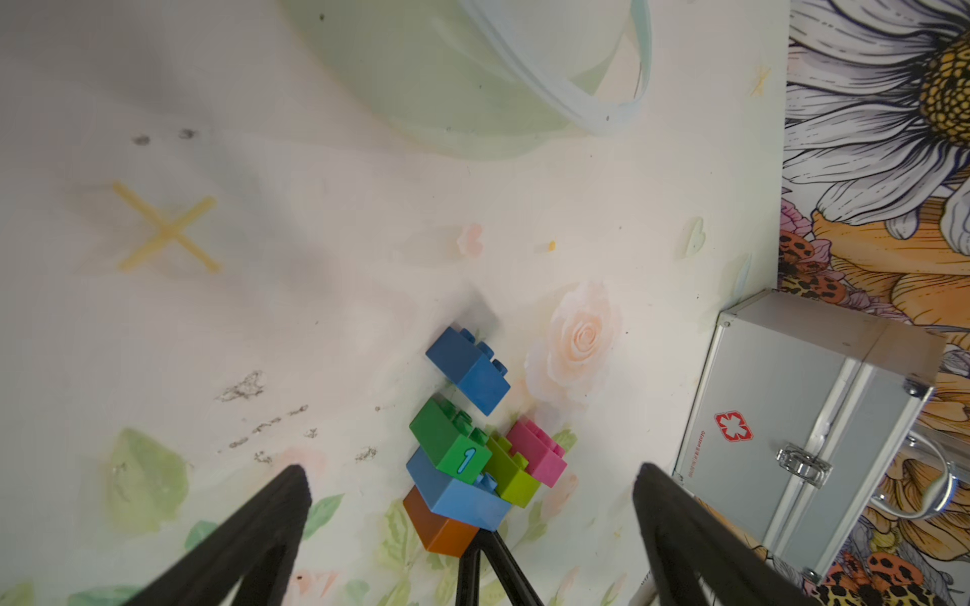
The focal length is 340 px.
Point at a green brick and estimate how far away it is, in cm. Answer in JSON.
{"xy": [452, 443], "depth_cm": 16.9}
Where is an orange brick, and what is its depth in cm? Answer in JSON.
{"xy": [446, 535], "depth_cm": 18.7}
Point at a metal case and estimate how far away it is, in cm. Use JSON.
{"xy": [816, 386], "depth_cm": 34.9}
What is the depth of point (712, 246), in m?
0.348
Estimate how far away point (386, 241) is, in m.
0.151
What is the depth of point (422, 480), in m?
0.184
